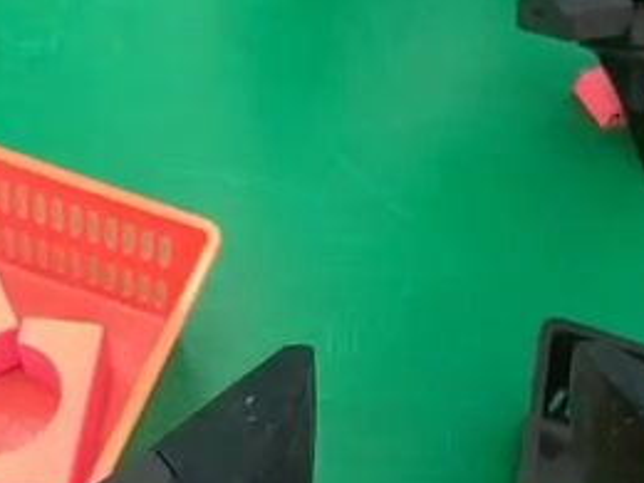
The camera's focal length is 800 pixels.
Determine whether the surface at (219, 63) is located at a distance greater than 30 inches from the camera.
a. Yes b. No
b. No
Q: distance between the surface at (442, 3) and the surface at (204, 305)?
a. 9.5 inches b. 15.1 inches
a. 9.5 inches
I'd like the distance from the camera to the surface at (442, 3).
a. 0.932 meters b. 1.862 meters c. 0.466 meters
c. 0.466 meters
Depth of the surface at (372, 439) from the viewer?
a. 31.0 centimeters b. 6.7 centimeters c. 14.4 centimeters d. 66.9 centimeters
a. 31.0 centimeters
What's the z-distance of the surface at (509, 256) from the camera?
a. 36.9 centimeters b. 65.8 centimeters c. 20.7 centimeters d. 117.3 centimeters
a. 36.9 centimeters
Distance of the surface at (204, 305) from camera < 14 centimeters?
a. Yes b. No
b. No
